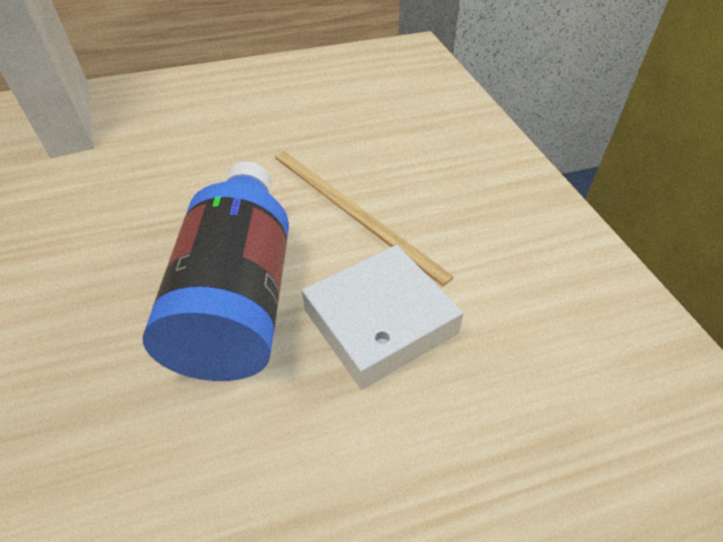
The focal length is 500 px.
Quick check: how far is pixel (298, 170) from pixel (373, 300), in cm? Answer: 15.6
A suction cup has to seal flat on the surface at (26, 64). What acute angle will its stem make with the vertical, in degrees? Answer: 90
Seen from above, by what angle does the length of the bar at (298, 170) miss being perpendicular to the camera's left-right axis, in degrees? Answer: 41
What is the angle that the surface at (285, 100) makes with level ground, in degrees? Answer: 0
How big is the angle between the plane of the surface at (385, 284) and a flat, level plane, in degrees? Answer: 0
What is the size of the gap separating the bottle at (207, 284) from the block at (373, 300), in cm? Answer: 1.2
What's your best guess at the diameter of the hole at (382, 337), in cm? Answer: 0.8
